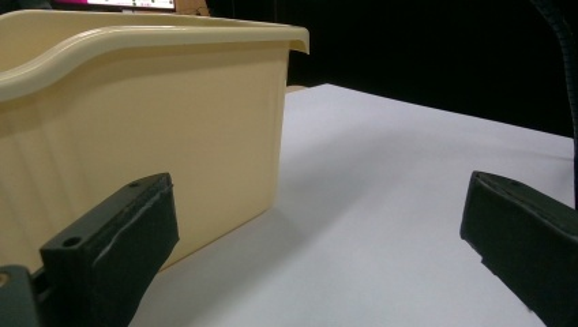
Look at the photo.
Q: Find out if the surface at (436, 314) is farther than 81 millimeters from the camera
A: Yes.
Q: Can you estimate how far the surface at (269, 240) is from the surface at (520, 259)?
A: Around 191 millimeters.
Q: What distance is there between the surface at (436, 314) and the surface at (269, 139)?
A: Around 167 millimeters.
Q: Tell me the distance from the viewpoint to the surface at (269, 139).
A: Around 235 millimeters.
Q: Need to know if the surface at (187, 44) is further from the camera than the surface at (368, 120).
A: No.
Q: Not the pixel distance, the real one: how far is the surface at (428, 181) from the surface at (187, 44)?
A: Around 298 millimeters.
Q: What depth does the camera see the surface at (520, 259) at?
A: Around 68 millimeters.
